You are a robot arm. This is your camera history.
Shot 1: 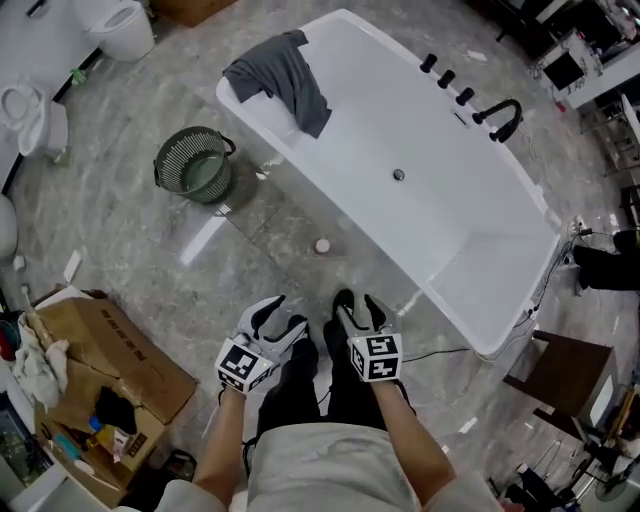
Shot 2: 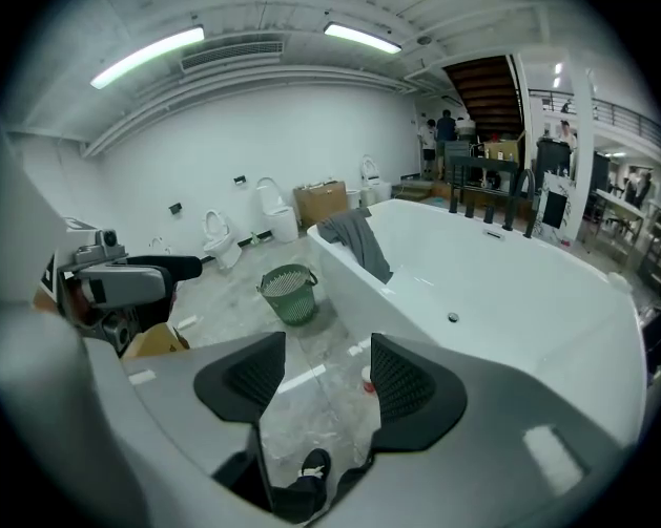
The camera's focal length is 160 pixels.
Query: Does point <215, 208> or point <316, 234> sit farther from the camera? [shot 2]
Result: point <215, 208>
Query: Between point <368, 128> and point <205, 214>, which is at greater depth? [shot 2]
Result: point <368, 128>
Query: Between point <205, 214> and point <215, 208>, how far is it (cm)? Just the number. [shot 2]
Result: 29
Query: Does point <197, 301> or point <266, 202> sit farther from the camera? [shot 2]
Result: point <266, 202>
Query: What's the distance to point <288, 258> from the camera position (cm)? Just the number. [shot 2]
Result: 182
